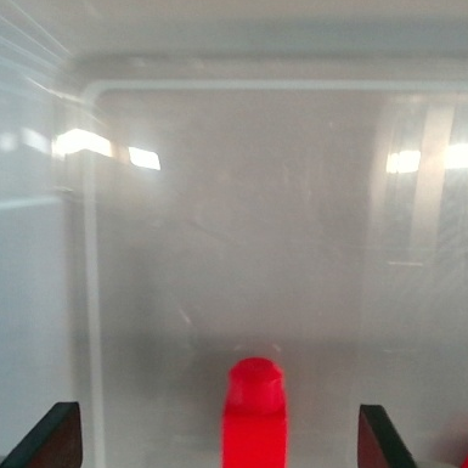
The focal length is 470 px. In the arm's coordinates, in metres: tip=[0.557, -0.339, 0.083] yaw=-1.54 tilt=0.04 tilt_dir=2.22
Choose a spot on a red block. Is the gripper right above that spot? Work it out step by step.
Red block: pixel (254, 424)
Going straight down, the gripper lands at: (236, 350)
Error right in the image ≈ 0.010 m
Error up in the image ≈ -0.024 m
Image right, in the arm's axes = (cos(yaw), sin(yaw)) = (cos(-1.54), sin(-1.54)) = (0.031, -1.000)
Image up, in the arm's axes = (-sin(yaw), cos(yaw)) = (1.000, 0.031)
Move = error right × image right + error up × image up = 0.010 × (0.031, -1.000) + (-0.024) × (1.000, 0.031) = (-0.024, -0.011) m
Target = tip + move = (0.557, -0.339) + (-0.024, -0.011) = (0.533, -0.350) m
Length of the move = √((-0.024)² + (-0.011)²) = 0.026 m
Lined up (within 0.02 m)? 0.026 ≥ 0.02, so no
